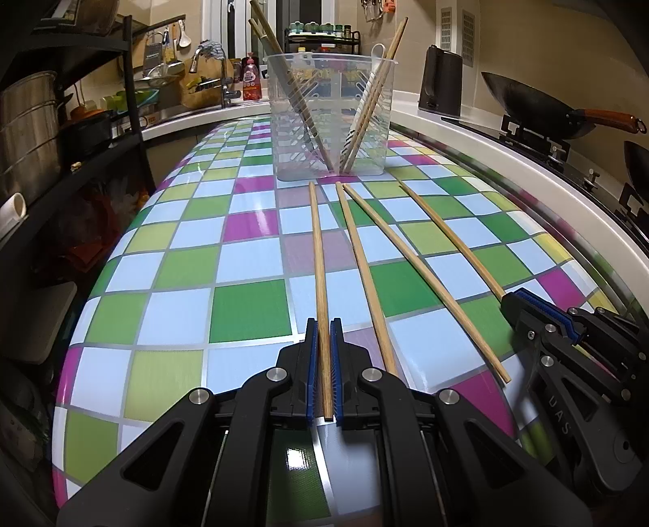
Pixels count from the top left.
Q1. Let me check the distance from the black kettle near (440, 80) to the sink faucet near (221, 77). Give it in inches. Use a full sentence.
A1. The real-world distance between the black kettle near (440, 80) and the sink faucet near (221, 77) is approximately 39.1 inches.

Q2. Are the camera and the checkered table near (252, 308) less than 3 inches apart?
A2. Nope

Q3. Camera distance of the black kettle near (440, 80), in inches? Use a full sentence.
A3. The black kettle near (440, 80) has a depth from the camera of 22.6 inches.

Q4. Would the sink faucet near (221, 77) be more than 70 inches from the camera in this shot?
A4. Nope

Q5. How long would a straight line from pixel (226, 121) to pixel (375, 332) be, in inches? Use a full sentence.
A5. Pixel (226, 121) and pixel (375, 332) sit about 34.2 inches from each other.

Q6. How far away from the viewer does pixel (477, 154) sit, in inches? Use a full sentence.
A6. From the look of it, pixel (477, 154) is 13.5 inches from the camera.

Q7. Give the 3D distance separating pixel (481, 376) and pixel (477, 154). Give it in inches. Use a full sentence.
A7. The direct distance between pixel (481, 376) and pixel (477, 154) works out to 15.3 inches.

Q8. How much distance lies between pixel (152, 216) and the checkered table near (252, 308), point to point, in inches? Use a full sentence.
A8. Between pixel (152, 216) and the checkered table near (252, 308), the distance is 7.3 inches.

